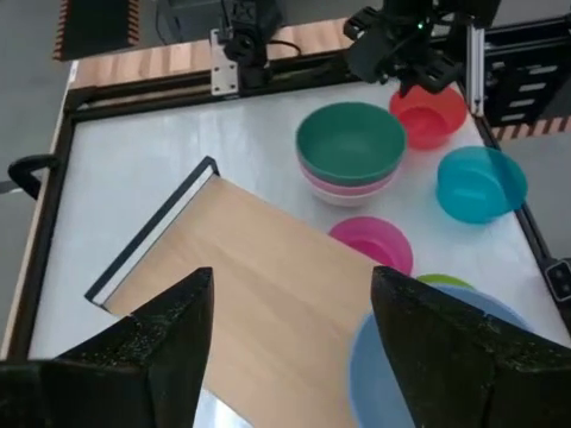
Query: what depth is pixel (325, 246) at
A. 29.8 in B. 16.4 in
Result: B. 16.4 in
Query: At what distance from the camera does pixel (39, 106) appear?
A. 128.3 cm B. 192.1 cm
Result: B. 192.1 cm
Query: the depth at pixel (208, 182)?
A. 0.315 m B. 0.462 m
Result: B. 0.462 m
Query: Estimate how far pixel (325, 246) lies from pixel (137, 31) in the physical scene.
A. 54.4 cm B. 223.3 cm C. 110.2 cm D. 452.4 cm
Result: B. 223.3 cm
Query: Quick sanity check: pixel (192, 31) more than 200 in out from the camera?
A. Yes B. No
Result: B. No
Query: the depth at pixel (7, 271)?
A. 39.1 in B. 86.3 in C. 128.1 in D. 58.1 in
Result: D. 58.1 in
